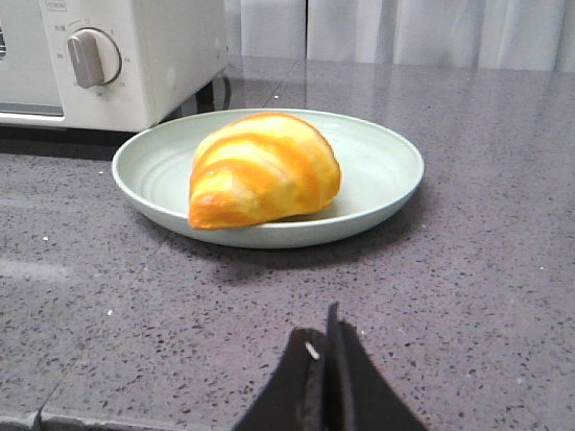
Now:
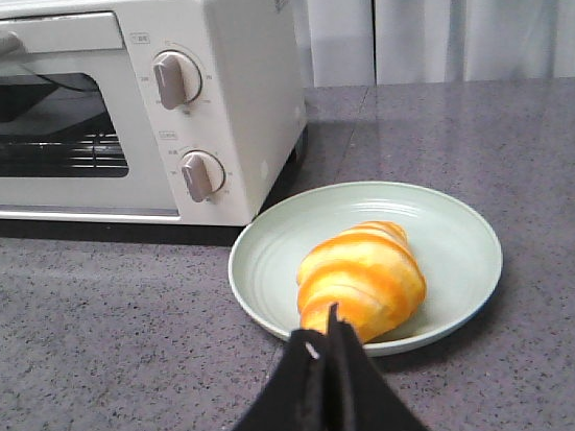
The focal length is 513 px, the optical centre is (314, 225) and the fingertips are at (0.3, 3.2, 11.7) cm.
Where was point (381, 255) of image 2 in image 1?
[292, 129]
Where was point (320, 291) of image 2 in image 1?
[219, 158]
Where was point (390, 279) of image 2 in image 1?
[301, 155]
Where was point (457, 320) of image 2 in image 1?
[373, 209]
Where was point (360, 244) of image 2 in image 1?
[269, 118]
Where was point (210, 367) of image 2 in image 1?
[74, 259]
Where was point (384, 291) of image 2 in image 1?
[293, 166]
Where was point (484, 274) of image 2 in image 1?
[404, 187]
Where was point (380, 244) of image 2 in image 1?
[291, 120]
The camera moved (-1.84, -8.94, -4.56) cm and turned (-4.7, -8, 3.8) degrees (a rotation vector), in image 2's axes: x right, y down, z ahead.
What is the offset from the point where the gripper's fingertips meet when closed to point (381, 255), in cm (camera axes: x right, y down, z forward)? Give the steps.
Match in image 1: (292, 129)
Lens distortion: small
Without the rotation = (292, 129) rotated by (4.7, 8, -3.8) degrees = (356, 84)
Disparity in y = 84 - 255 = -171 px
Pixels from centre = 84 - 225 = -141 px
Depth = (focal length * move down - pixels from centre * move ahead) / disparity = (513 * (-8.94) - (-141) * (-4.56)) / (-171) = (-4586.22 - 642.96) / (-171) = -5229.18 / (-171) = 30.6 cm
Right of the camera = (x - centre x) * depth / focal length = (381 - 314) * 30.6 / 513 = 4.0 cm
Down from the camera = (y - centre y) * depth / focal length = (255 - 225) * 30.6 / 513 = 1.8 cm
Offset = (right, down, depth) - fingertips = (4.0, 1.8, 30.6) - (0.3, 3.2, 11.7) = (3.7, -1.4, 18.9) cm
Between the fingers? no
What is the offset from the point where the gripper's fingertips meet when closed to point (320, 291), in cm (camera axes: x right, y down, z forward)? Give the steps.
Match in image 1: (219, 158)
Lens distortion: small
Without the rotation = (219, 158) rotated by (4.7, 8, -3.8) degrees = (285, 120)
Disparity in y = 120 - 291 = -171 px
Pixels from centre = 120 - 225 = -105 px
Depth = (focal length * move down - pixels from centre * move ahead) / disparity = (513 * (-8.94) - (-105) * (-4.56)) / (-171) = (-4586.22 - 478.8) / (-171) = -5065.02 / (-171) = 29.6 cm
Right of the camera = (x - centre x) * depth / focal length = (320 - 314) * 29.6 / 513 = 0.3 cm
Down from the camera = (y - centre y) * depth / focal length = (291 - 225) * 29.6 / 513 = 3.8 cm
Offset = (right, down, depth) - fingertips = (0.3, 3.8, 29.6) - (0.3, 3.2, 11.7) = (0.0, 0.6, 17.9) cm
Between the fingers? no
